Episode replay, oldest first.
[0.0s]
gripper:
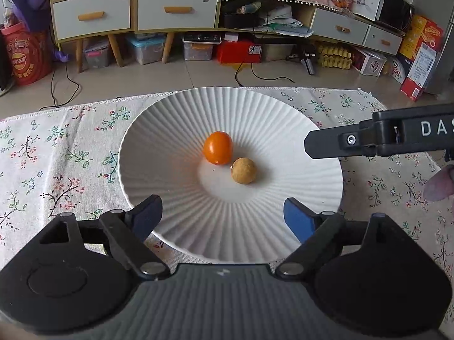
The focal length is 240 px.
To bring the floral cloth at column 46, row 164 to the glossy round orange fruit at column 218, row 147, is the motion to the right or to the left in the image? right
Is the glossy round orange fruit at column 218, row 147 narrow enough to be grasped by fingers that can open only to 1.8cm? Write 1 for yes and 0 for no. 0
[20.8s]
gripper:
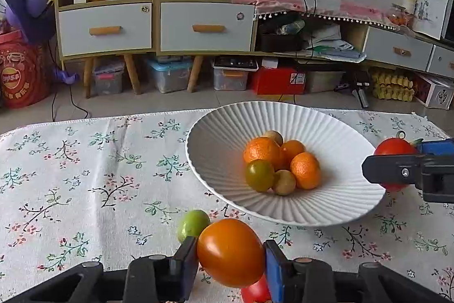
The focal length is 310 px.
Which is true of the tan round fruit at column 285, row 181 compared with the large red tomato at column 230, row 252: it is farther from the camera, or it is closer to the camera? farther
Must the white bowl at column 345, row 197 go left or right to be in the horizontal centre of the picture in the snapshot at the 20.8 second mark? left
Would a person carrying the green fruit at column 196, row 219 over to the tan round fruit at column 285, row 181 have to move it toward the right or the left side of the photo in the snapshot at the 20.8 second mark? right
